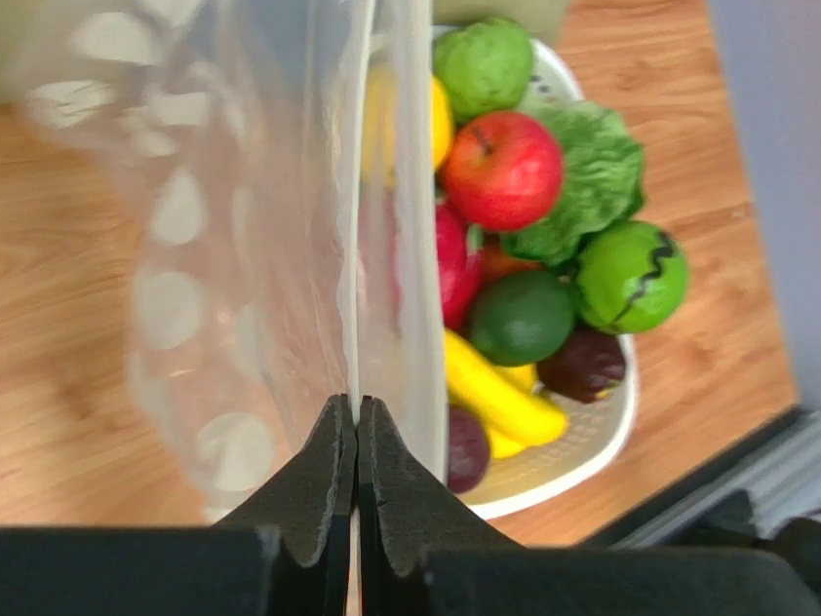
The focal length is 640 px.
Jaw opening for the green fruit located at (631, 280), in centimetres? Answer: 7.7
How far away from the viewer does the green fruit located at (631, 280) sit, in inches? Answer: 17.2
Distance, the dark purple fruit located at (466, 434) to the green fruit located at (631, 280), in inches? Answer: 6.2
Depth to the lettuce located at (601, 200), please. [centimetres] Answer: 44.5
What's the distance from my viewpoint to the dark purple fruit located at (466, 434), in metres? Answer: 0.416
